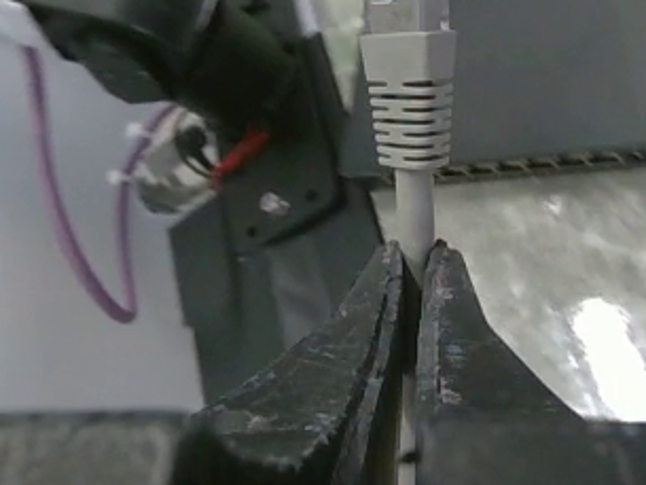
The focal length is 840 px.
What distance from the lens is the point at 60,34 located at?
0.379 metres

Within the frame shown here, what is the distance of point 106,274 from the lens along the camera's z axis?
0.525 meters

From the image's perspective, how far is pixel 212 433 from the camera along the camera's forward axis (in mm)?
43

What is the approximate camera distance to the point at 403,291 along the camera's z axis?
121mm

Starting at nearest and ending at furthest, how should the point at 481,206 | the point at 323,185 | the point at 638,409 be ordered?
the point at 638,409 < the point at 481,206 < the point at 323,185

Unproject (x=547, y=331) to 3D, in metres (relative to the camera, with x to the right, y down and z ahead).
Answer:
(0.094, 0.037, 0.344)

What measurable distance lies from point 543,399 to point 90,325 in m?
0.468

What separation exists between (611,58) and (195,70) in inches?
8.03

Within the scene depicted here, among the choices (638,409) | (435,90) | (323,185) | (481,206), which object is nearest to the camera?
(435,90)

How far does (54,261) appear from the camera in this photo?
56.3 cm

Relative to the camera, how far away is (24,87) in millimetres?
654

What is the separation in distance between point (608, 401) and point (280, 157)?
8.61 inches

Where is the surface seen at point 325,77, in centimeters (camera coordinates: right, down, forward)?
(0.2, -9.2, 46.5)

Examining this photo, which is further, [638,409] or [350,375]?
[638,409]

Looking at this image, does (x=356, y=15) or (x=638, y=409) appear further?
(x=356, y=15)

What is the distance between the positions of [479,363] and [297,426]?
0.025 meters

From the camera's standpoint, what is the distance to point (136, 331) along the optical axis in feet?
1.620

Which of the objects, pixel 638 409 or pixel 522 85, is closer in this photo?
pixel 638 409

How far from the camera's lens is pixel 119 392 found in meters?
0.487

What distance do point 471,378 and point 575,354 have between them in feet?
0.866

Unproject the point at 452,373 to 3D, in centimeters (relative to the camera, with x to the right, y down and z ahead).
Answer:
(1.4, 1.4, 8.8)

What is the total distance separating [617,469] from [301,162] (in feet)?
1.370

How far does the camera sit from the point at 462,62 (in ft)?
1.259
